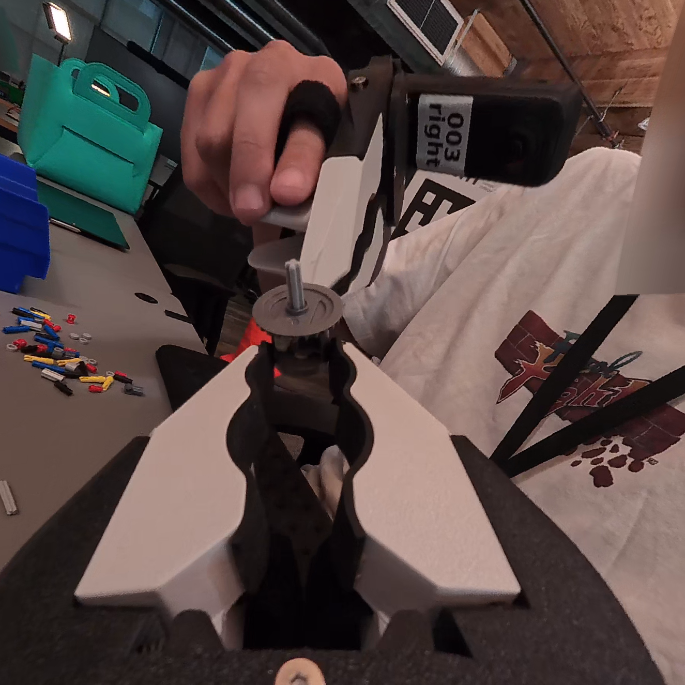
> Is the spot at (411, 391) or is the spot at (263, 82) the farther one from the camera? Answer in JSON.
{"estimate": "spot at (411, 391)"}
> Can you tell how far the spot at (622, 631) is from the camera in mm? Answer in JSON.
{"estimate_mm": 58}
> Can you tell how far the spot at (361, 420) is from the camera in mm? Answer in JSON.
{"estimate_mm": 100}
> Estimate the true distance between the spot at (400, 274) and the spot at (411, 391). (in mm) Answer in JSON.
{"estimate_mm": 139}
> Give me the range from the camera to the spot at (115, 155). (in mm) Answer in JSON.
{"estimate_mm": 1196}
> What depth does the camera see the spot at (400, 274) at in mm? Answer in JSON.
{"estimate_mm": 472}
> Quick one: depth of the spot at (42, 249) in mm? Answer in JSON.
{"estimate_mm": 416}
